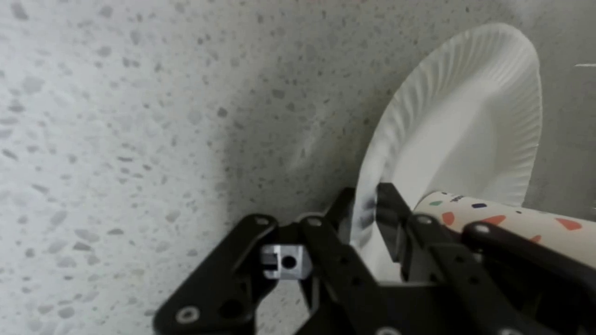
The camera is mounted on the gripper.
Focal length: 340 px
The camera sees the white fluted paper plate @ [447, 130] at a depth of 21 cm.
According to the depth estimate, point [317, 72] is 14 cm from the camera.
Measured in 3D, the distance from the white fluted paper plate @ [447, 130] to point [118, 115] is 18 cm.
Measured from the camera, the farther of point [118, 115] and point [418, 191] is point [418, 191].
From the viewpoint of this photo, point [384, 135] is 16 cm away.
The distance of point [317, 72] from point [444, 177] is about 13 cm.
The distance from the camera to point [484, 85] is 21 cm.
